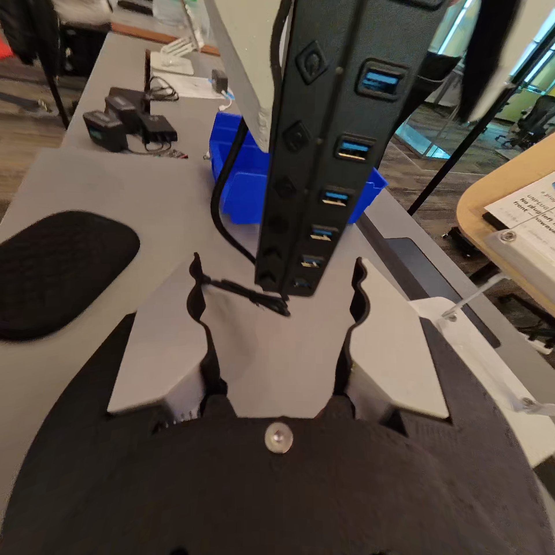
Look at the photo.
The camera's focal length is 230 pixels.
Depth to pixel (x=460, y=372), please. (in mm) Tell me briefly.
About 68 mm from the camera.
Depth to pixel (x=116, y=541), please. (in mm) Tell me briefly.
About 37 mm from the camera.
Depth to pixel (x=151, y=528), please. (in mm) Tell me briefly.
About 38 mm from the camera.
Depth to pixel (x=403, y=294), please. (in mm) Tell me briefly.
About 403 mm from the camera.
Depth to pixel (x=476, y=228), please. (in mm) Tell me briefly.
About 258 mm from the camera.
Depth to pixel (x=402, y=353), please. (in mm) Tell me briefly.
About 73 mm from the camera.
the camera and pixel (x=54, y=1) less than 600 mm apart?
No
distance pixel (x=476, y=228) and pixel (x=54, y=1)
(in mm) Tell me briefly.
Best guess: 2273 mm.
